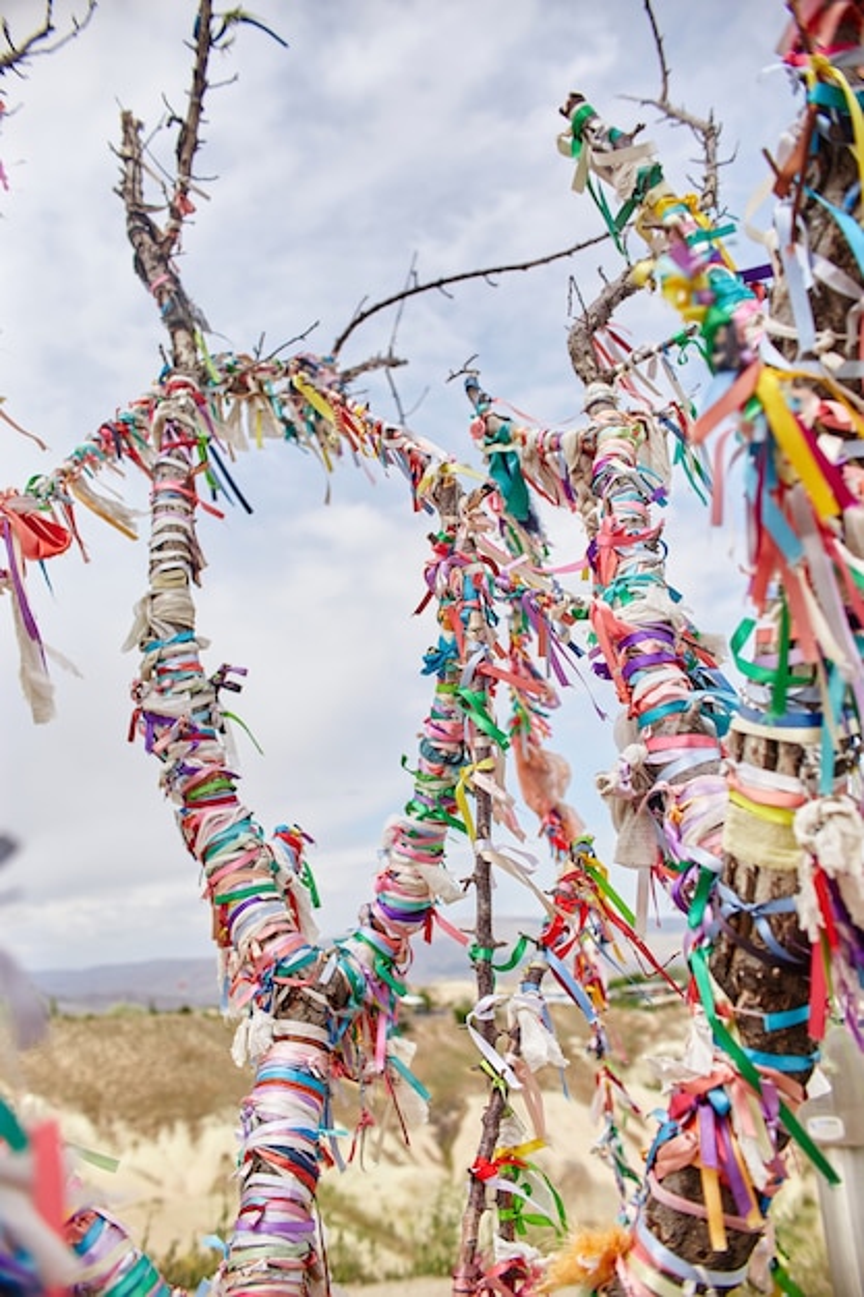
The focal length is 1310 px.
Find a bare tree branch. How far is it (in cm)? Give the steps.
Position in the image: (458, 280)
Edge pixels: (330, 349), (606, 235)
Size in the image = √((606 − 330)² + (349 − 235)²) = 299 px
Actual size ≈ 44.4 cm
Depth = focal length × actual size / size in the image = 1310 × 44.4 / 299 = 194.5 cm
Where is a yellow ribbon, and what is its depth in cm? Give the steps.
Position in the image: (794, 444)
Edge pixels: (759, 373), (831, 516)
Size in the image = √((831 − 759)² + (516 − 373)²) = 160 px
Actual size ≈ 11.3 cm
Depth = focal length × actual size / size in the image = 1310 × 11.3 / 160 = 92.5 cm
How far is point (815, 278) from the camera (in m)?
0.973
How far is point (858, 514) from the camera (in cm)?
94.8
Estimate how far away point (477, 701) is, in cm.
151.1
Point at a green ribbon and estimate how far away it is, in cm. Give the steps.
Position in the image: (751, 1068)
Edge pixels: (690, 952), (829, 1184)
Size in the image = √((829 − 690)² + (1184 − 952)²) = 270 px
Actual size ≈ 21.1 cm
Depth = focal length × actual size / size in the image = 1310 × 21.1 / 270 = 102.4 cm
